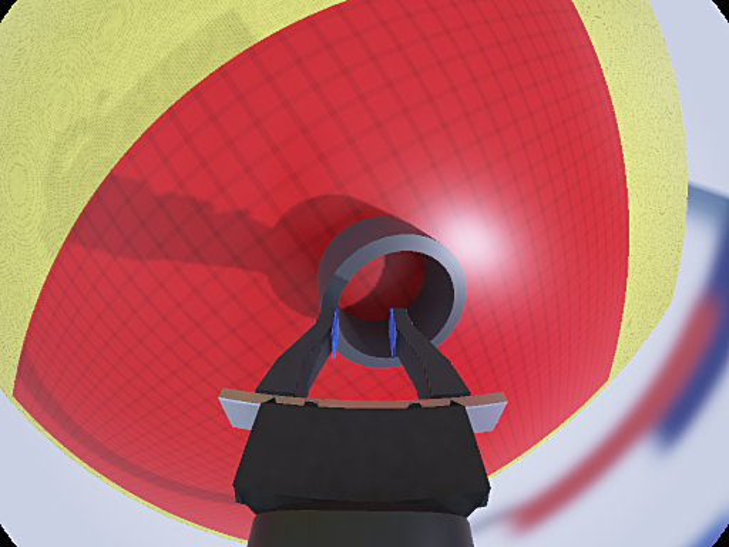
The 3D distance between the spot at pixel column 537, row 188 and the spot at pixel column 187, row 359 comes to 351 mm.
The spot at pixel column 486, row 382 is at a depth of 297 mm.
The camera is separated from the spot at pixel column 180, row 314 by 185 mm.
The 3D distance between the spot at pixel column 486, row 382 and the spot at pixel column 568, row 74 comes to 358 mm.
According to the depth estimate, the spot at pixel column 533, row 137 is 188 mm from the camera.
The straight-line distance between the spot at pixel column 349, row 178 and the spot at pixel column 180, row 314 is 168 mm.
